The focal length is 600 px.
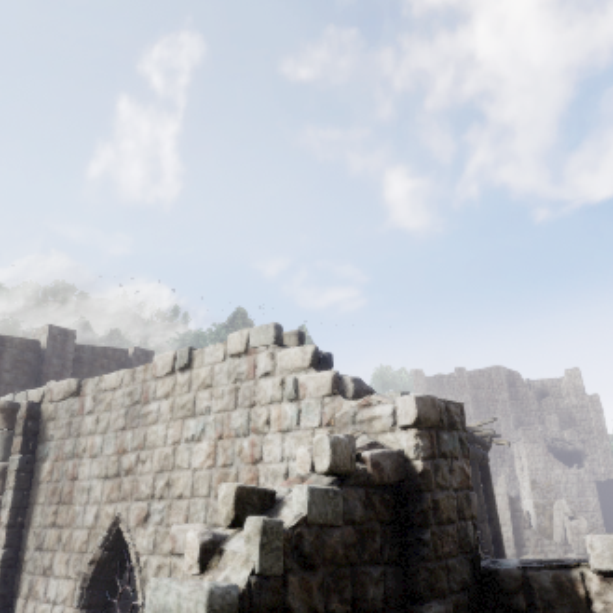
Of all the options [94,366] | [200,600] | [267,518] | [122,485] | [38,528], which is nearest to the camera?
[200,600]

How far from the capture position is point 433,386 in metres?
72.5

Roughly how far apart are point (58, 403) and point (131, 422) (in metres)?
2.80

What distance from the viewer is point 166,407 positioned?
10972 mm

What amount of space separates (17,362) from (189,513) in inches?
684

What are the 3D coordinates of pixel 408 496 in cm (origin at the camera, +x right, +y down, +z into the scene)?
(121, 223, 729)

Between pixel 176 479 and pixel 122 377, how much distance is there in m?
2.76

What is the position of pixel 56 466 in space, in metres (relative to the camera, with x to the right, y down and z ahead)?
(-5.17, 3.31, 12.88)

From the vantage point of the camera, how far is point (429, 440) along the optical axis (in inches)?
296

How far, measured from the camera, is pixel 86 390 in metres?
12.9

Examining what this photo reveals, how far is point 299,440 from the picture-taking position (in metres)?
8.90

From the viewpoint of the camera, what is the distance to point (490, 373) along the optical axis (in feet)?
236

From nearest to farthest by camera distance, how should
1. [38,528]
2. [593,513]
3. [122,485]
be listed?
1. [122,485]
2. [38,528]
3. [593,513]

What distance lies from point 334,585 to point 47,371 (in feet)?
70.8

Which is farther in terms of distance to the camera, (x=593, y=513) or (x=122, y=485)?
(x=593, y=513)

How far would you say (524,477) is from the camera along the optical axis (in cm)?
6100

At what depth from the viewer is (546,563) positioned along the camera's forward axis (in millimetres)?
7860

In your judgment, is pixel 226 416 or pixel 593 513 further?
pixel 593 513

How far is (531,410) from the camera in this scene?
69922 millimetres

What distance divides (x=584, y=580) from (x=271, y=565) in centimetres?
397

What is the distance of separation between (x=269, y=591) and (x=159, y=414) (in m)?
6.00

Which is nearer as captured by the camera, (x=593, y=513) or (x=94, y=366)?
(x=94, y=366)

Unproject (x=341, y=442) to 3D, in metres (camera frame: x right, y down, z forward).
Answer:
(0.39, 1.47, 6.64)
